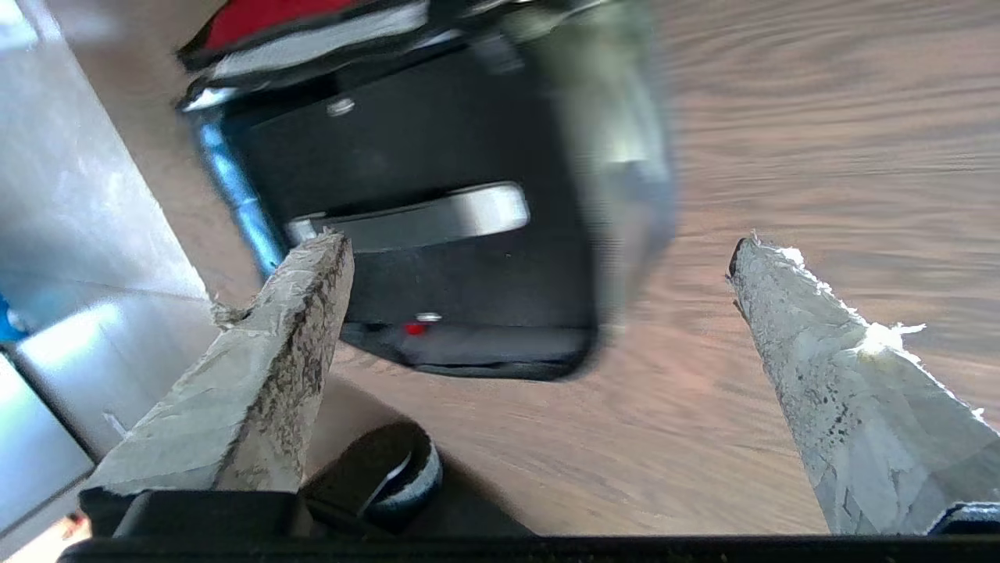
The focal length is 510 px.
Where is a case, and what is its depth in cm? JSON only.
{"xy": [437, 141], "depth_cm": 28.7}
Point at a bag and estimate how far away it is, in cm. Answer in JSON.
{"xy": [625, 157], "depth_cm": 38.8}
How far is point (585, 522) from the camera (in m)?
0.633
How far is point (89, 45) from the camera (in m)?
0.655
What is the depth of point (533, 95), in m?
0.247
